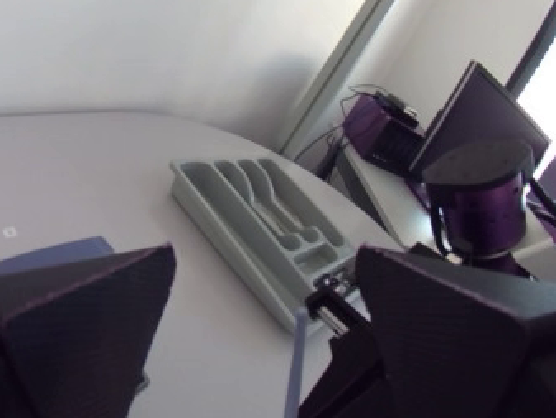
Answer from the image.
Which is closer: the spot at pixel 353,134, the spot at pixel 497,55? spot at pixel 353,134
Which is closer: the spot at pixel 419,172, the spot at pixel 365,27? spot at pixel 365,27
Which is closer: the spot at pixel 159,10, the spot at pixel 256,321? spot at pixel 256,321
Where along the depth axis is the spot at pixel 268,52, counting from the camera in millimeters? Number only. 1049
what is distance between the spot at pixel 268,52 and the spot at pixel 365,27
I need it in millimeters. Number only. 322
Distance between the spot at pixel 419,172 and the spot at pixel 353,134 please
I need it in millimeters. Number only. 330
